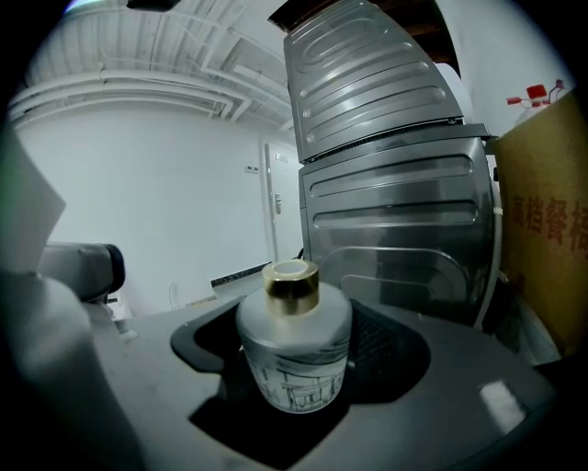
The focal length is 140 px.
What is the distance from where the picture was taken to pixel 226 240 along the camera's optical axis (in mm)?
1588

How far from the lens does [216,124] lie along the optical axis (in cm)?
138.9

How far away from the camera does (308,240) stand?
446 mm

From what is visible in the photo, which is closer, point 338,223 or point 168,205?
point 338,223

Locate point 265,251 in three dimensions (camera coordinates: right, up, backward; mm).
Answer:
(-461, -309, -2003)

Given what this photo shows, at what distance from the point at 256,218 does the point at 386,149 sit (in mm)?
1821

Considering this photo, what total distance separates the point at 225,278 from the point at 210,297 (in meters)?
0.299

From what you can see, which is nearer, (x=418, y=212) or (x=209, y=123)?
(x=418, y=212)

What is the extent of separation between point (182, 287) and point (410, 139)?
6.385 feet

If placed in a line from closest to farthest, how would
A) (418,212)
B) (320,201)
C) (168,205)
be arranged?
(418,212), (320,201), (168,205)

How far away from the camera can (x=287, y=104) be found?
1453 mm

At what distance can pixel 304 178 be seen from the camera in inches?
16.60

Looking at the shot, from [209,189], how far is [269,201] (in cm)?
88.4

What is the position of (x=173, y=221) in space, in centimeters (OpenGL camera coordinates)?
(-126.7, 9.8, -114.5)

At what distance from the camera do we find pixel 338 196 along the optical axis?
13.90 inches

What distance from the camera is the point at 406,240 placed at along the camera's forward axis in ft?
0.836

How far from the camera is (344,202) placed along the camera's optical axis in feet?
1.129

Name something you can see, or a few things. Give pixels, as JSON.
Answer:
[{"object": "gold cap", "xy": [291, 281]}]
